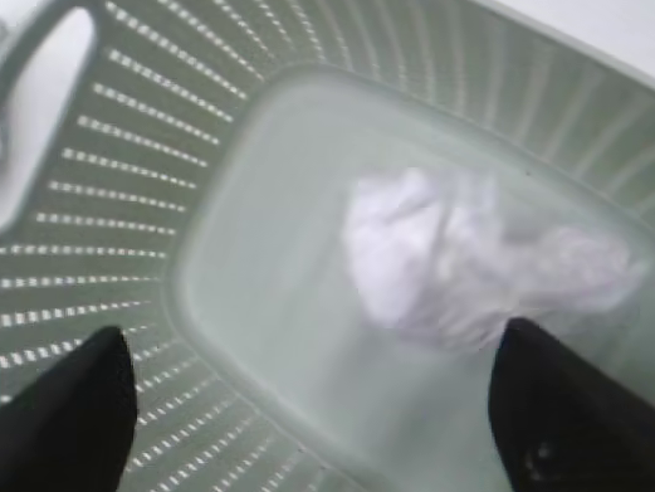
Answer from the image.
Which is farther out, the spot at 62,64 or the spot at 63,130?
the spot at 62,64
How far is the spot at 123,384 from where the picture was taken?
114 millimeters
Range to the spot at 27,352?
187 millimeters
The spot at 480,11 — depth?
133 millimeters
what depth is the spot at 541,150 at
197 millimeters
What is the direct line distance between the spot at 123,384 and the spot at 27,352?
90 millimeters
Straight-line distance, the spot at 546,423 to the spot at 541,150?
120 millimeters
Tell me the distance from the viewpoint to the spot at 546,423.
98 millimeters
